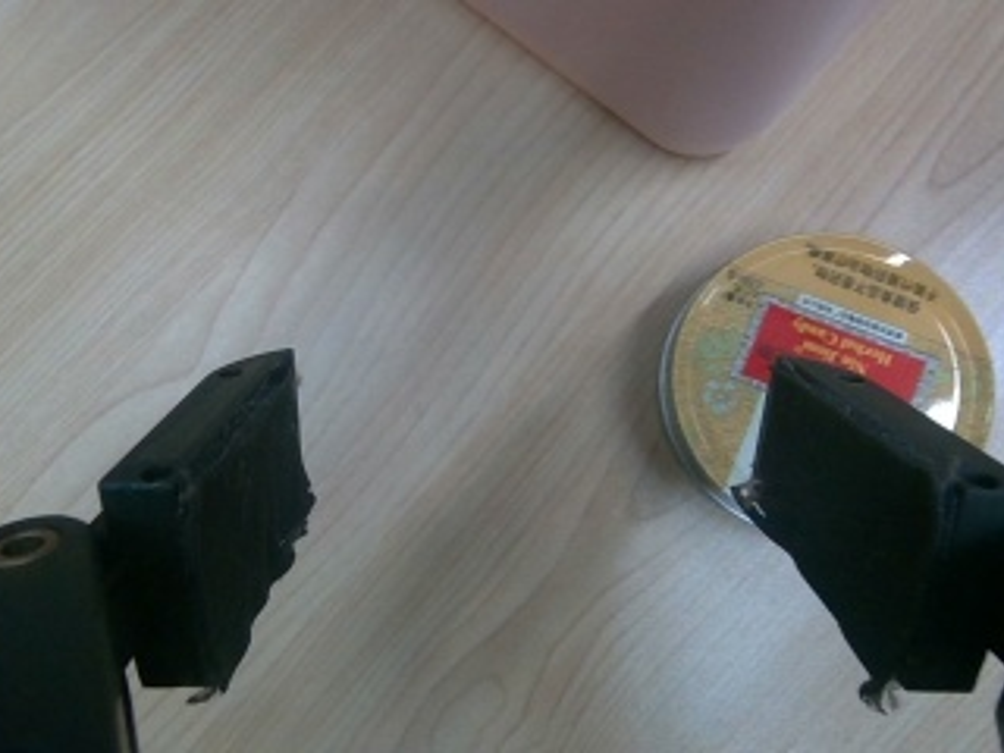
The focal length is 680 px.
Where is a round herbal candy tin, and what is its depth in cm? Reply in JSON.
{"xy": [829, 299], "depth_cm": 15.5}
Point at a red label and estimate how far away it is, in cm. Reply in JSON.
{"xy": [789, 337], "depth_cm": 15.5}
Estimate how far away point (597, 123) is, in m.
0.191
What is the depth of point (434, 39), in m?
0.200
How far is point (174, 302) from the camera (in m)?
0.198
